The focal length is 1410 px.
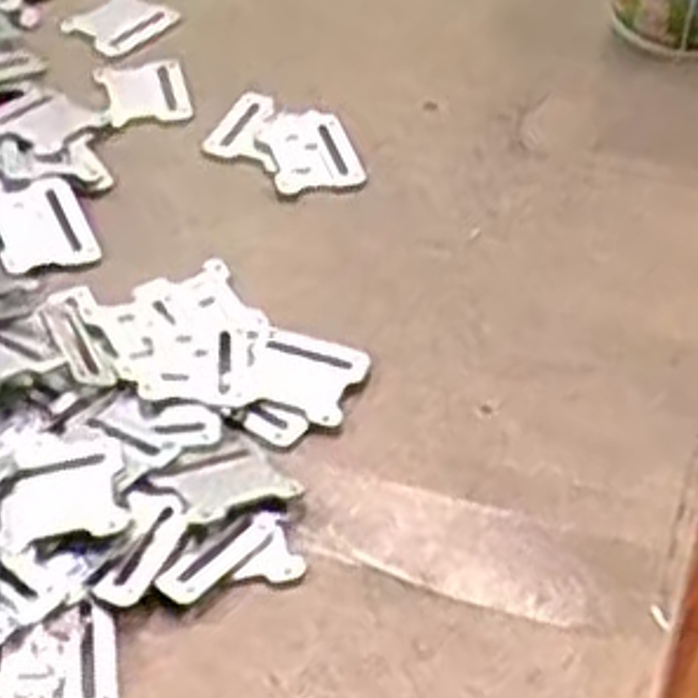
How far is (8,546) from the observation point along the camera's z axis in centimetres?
51.1

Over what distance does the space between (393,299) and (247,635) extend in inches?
7.06

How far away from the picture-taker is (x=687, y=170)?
702mm

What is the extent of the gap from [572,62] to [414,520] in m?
0.304

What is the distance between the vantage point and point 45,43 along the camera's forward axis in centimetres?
75.6

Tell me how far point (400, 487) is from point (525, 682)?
9.8cm

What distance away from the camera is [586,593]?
0.522 meters

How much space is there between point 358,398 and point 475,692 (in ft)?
0.471

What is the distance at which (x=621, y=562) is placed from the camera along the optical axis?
0.533 m

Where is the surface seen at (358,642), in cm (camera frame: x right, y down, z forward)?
(0.3, 10.7, 50.9)

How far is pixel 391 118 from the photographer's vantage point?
717 mm

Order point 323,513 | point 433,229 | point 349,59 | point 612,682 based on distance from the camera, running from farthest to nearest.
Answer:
point 349,59 > point 433,229 > point 323,513 > point 612,682

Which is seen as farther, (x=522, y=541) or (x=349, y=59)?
(x=349, y=59)

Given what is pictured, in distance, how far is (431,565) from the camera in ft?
1.751

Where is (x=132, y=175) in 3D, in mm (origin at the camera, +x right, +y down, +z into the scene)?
(-101, -82, 685)

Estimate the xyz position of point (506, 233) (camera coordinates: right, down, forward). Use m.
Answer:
(0.074, -0.054, 0.659)

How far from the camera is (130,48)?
757 millimetres

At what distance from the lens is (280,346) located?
0.601 m

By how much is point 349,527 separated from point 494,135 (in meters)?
0.246

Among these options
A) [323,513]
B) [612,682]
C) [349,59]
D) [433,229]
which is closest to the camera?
[612,682]

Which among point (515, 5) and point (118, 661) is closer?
point (118, 661)

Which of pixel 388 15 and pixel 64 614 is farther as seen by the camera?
pixel 388 15

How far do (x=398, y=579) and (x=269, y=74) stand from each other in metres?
0.329
